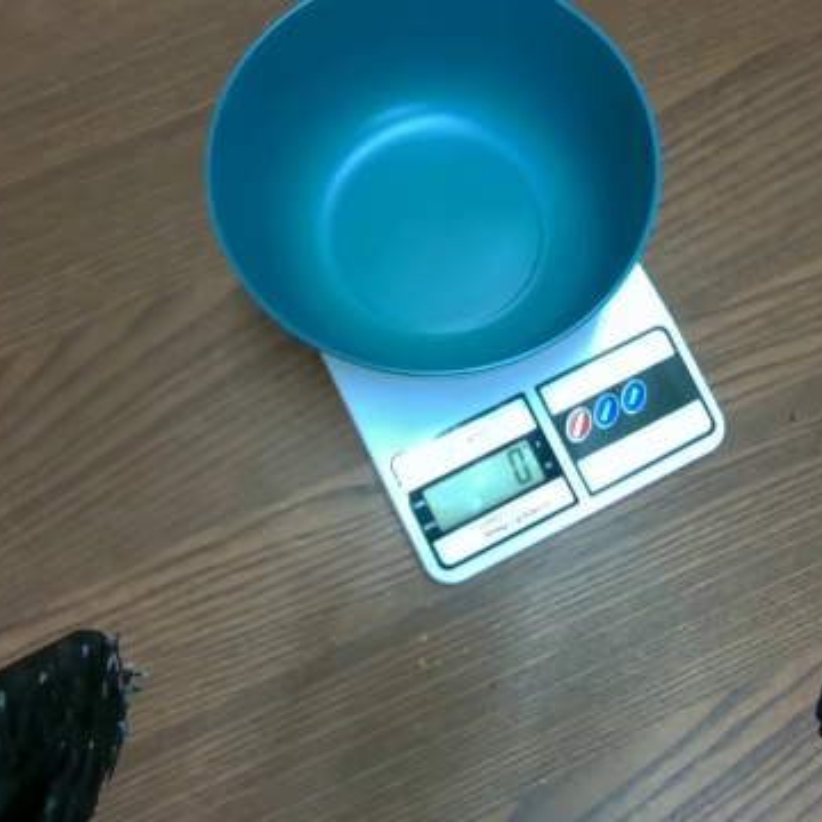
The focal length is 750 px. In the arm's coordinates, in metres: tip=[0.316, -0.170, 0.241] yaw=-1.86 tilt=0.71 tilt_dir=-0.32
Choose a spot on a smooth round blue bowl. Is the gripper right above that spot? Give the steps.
Smooth round blue bowl: at (432, 140)
Where the gripper would land: (465, 622)
Offset right in the image ≈ -0.020 m
Offset up in the image ≈ 0.216 m
Image right, in the arm's axes = (cos(yaw), sin(yaw)) = (cos(-1.86), sin(-1.86)) = (-0.285, -0.958)
Image up, in the arm's axes = (-sin(yaw), cos(yaw)) = (0.958, -0.285)
Move = offset right · image right + offset up · image up = -0.020 · (-0.285, -0.958) + 0.216 · (0.958, -0.285) = (0.213, -0.042) m
Goal = tip + move = (0.316, -0.170) + (0.213, -0.042) = (0.529, -0.212) m
Length of the move = √(0.213² + (-0.042)²) = 0.217 m
Lined up (within 0.02 m)? 0.217 ≥ 0.02, so no
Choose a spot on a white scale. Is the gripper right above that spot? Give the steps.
White scale: at (514, 446)
Where the gripper would land: (465, 622)
Offset right in the image ≈ 0.020 m
Offset up in the image ≈ 0.077 m
Image right, in the arm's axes = (cos(yaw), sin(yaw)) = (cos(-1.86), sin(-1.86)) = (-0.285, -0.958)
Image up, in the arm's axes = (-sin(yaw), cos(yaw)) = (0.958, -0.285)
Move = offset right · image right + offset up · image up = 0.020 · (-0.285, -0.958) + 0.077 · (0.958, -0.285) = (0.068, -0.041) m
Goal = tip + move = (0.316, -0.170) + (0.068, -0.041) = (0.384, -0.211) m
Length of the move = √(0.068² + (-0.041)²) = 0.079 m
Lined up (within 0.02 m)? 0.079 ≥ 0.02, so no
